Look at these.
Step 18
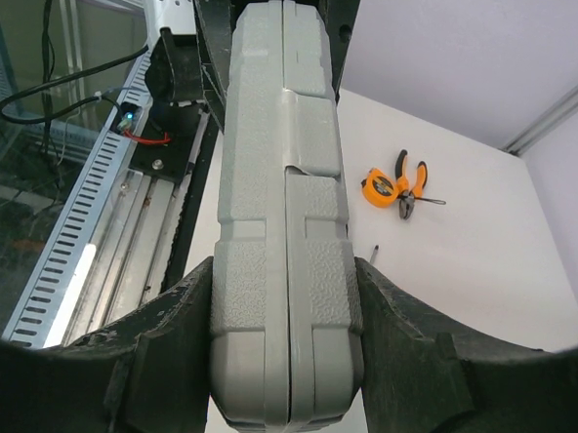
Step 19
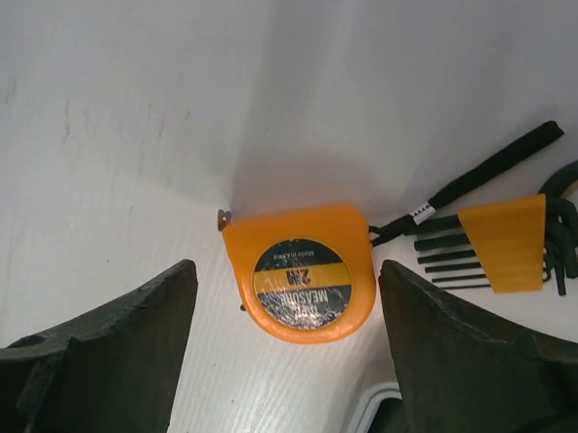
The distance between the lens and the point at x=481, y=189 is 15.0 cm.
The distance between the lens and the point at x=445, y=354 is 8.7 cm.
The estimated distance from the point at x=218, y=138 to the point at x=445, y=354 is 12.3 cm.
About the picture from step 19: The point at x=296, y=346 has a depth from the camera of 18.8 cm.
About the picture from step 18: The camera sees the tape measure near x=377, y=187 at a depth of 62.6 cm.
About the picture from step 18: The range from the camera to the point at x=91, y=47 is 76.0 cm.
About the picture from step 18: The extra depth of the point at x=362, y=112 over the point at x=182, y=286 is 64.5 cm.
